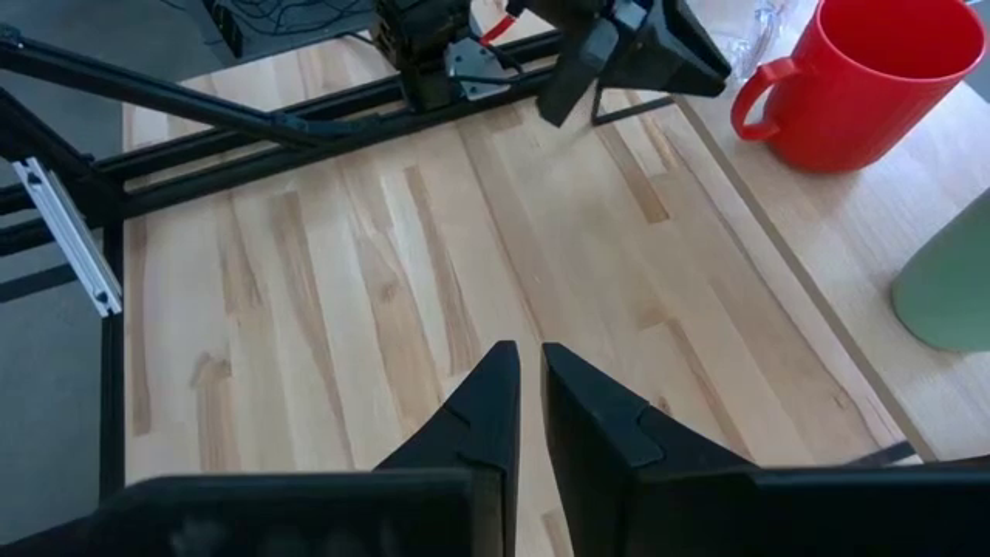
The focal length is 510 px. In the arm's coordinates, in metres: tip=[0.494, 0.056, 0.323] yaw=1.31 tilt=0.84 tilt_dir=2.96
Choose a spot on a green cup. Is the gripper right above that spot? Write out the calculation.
Green cup: pixel (944, 280)
Where the gripper would land: (542, 492)
Gap right in the image ≈ 0.209 m
Gap up in the image ≈ 0.084 m
Image right, in the arm's axes = (cos(yaw), sin(yaw)) = (cos(1.31), sin(1.31)) = (0.258, 0.966)
Image up, in the arm's axes = (-sin(yaw), cos(yaw)) = (-0.966, 0.258)
Move = gap right · image right + gap up · image up = 0.209 · (0.258, 0.966) + 0.084 · (-0.966, 0.258) = (-0.027, 0.224) m
New position = tip + move = (0.494, 0.056) + (-0.027, 0.224) = (0.467, 0.280) m
Distance to move = √((-0.027)² + 0.224²) = 0.226 m
Lined up (within 0.02 m)? 0.226 ≥ 0.02, so no
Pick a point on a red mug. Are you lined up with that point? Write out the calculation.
Red mug: pixel (885, 54)
Where the gripper would land: (542, 492)
Gap right in the image ≈ 0.228 m
Gap up in the image ≈ 0.240 m
Image right, in the arm's axes = (cos(yaw), sin(yaw)) = (cos(1.31), sin(1.31)) = (0.258, 0.966)
Image up, in the arm's axes = (-sin(yaw), cos(yaw)) = (-0.966, 0.258)
Move = gap right · image right + gap up · image up = 0.228 · (0.258, 0.966) + 0.240 · (-0.966, 0.258) = (-0.173, 0.282) m
New position = tip + move = (0.494, 0.056) + (-0.173, 0.282) = (0.321, 0.338) m
Distance to move = √((-0.173)² + 0.282²) = 0.331 m
Lined up (within 0.02 m)? 0.331 ≥ 0.02, so no
